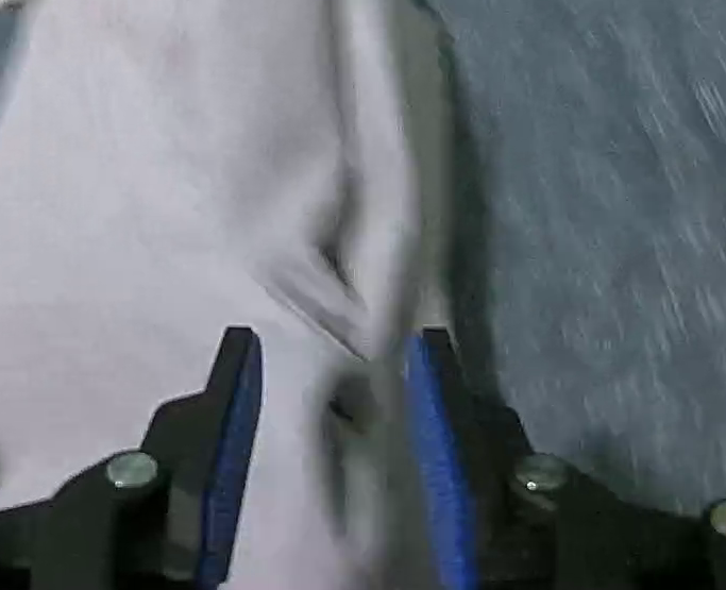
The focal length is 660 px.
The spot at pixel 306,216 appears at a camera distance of 22.8 cm.
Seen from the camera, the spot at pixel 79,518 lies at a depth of 7.3 cm.
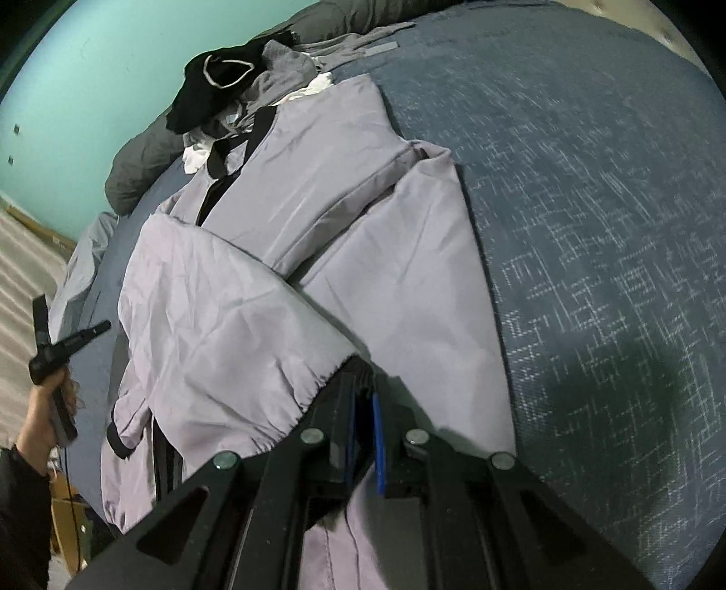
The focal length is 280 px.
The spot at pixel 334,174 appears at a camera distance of 20.7 cm.
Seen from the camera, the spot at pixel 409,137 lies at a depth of 22.4 cm.
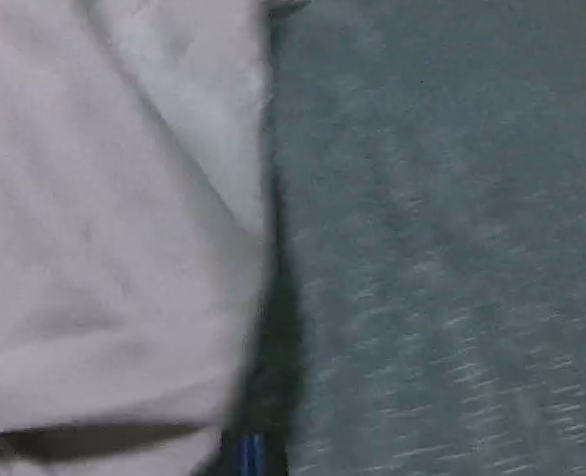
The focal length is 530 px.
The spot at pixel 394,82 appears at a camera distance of 40.6 cm.
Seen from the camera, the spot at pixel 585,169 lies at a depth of 35.1 cm.
